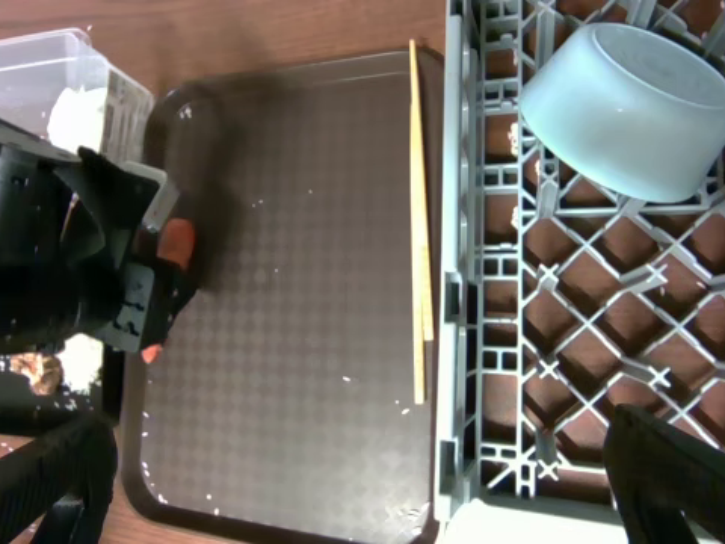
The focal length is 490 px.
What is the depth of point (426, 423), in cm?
37.1
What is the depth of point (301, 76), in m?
0.441
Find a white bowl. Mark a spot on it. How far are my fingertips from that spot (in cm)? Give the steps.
Where the fingertips would meet: at (355, 449), depth ≈ 9.5 cm
White bowl: at (630, 108), depth ≈ 24.1 cm
Forward = object depth − fingertip depth = 24.1 − 9.5 = 14.6 cm
Right of the fingertips ≈ 13.6 cm
Down from the fingertips ≈ -11.5 cm
Total distance = √(forward² + right² + down²) = √(14.6² + 13.6² + (-11.5)²) = 23.0 cm
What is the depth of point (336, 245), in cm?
41.3
